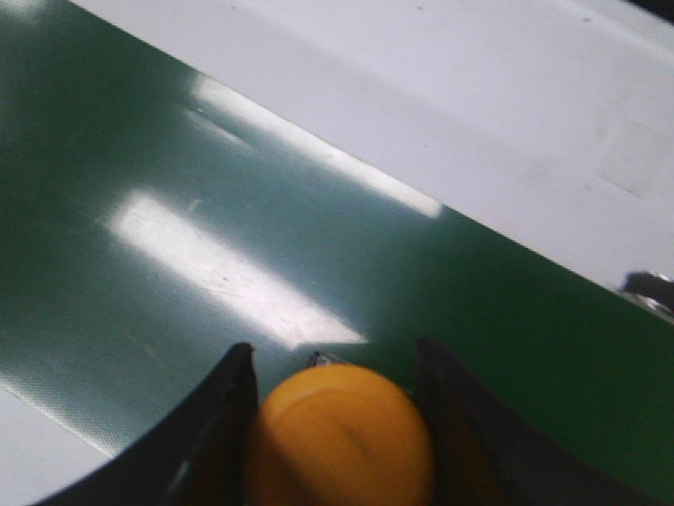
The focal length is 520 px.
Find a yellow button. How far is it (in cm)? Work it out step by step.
Position in the image: (339, 436)
Opposite edges: (251, 431), (427, 431)
Apparent size = 427 − 251 = 176 px
True size ≈ 3.3 cm
Depth = focal length × true size ÷ apparent size = 520 × 3.3 ÷ 176 = 9.8 cm
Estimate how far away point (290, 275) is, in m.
0.207
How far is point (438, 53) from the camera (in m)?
0.309
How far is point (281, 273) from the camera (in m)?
0.207
